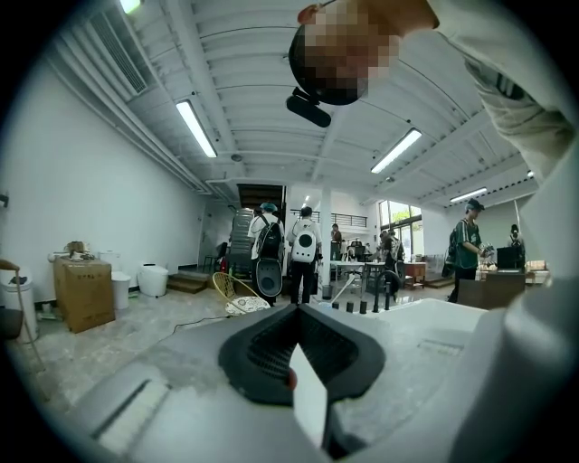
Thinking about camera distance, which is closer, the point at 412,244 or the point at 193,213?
the point at 193,213

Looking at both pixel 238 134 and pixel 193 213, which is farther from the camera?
pixel 193 213

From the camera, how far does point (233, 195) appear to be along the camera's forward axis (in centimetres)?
401.1

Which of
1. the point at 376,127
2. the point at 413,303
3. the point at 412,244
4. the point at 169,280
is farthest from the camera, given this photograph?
the point at 412,244

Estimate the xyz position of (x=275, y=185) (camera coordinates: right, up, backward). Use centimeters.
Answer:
(-48.7, 129.7, -345.7)

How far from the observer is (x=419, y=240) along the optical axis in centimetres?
427.7

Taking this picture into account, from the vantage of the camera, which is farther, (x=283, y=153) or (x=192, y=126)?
(x=283, y=153)

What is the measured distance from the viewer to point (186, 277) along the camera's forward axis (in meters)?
2.507

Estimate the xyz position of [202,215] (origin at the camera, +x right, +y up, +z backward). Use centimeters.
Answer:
(-278.1, 58.5, -366.3)

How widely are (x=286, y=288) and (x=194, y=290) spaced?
73.06 inches

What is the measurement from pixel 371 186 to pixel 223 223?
4.511 meters

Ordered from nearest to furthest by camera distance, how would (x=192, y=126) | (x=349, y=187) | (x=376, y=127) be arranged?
(x=192, y=126), (x=376, y=127), (x=349, y=187)

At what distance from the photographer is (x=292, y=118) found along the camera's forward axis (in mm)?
1592

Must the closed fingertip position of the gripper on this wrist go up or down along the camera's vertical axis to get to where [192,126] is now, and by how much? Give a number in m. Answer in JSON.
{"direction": "up", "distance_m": 1.461}

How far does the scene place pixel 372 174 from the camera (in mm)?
2774

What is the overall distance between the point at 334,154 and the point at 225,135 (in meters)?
1.909

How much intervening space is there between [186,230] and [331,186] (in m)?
3.825

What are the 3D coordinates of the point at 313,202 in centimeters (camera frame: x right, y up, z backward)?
(70.1, 118.2, -479.6)

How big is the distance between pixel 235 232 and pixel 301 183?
1.913 metres

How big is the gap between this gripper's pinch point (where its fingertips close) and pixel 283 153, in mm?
2454

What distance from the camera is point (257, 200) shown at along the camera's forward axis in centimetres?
371.2

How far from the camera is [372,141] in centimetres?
182.4

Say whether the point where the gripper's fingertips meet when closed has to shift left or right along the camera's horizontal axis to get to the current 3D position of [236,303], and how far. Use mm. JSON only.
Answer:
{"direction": "left", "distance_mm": 496}

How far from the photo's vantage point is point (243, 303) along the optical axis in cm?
105.7

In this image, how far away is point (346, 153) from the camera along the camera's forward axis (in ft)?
7.321

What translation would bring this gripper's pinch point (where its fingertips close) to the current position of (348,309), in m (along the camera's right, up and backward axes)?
(0.324, -0.401, -0.625)

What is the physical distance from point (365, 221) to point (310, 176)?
366.1 cm
